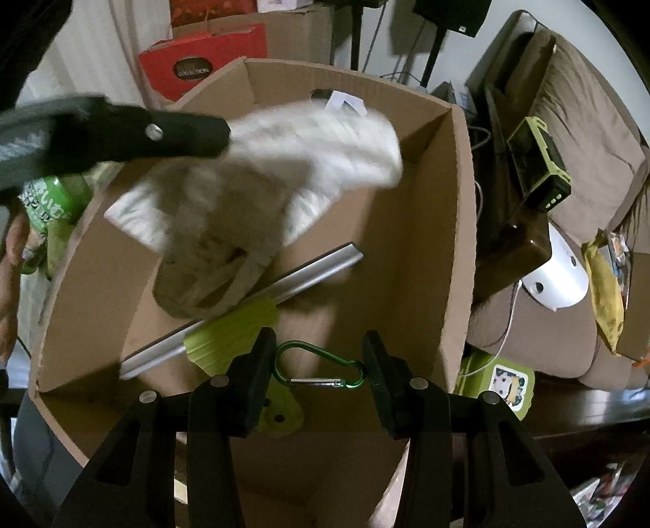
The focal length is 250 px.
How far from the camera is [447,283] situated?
0.11 m

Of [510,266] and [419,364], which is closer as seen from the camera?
[419,364]

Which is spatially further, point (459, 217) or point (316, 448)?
point (316, 448)

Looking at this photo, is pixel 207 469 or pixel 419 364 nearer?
pixel 207 469

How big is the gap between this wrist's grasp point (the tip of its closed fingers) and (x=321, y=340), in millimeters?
53

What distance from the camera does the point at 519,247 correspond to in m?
0.26

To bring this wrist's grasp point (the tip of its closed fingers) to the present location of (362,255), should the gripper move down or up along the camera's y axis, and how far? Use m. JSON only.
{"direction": "up", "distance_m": 0.049}

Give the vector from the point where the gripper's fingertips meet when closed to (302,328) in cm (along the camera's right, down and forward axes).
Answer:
(-1.4, 0.7, 5.4)

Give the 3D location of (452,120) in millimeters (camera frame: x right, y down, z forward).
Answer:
(110, -124, 157)

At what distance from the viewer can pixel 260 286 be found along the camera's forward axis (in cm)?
19.1

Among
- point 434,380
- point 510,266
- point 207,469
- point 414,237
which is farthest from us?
point 510,266

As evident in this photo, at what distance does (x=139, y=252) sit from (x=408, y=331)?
210 mm

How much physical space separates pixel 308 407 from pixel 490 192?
41.8 cm

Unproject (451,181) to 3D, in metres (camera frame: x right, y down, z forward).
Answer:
(0.087, -0.059, 0.141)

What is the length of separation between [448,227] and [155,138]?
152mm

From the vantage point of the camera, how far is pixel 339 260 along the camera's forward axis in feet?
0.65

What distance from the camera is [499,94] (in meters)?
0.45

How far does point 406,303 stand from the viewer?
0.16 meters

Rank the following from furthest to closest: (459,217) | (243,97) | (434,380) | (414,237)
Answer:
1. (243,97)
2. (414,237)
3. (459,217)
4. (434,380)

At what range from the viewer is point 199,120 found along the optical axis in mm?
86

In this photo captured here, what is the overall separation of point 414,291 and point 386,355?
0.07 meters

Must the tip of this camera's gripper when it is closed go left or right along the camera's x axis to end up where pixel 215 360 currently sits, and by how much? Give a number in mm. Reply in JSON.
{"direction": "left", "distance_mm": 70}

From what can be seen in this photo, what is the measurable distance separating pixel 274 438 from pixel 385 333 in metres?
0.12

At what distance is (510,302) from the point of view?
387 mm

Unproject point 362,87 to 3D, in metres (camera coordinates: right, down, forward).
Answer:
(0.040, -0.170, 0.184)

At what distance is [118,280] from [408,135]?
29.8 cm

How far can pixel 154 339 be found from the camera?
0.17m
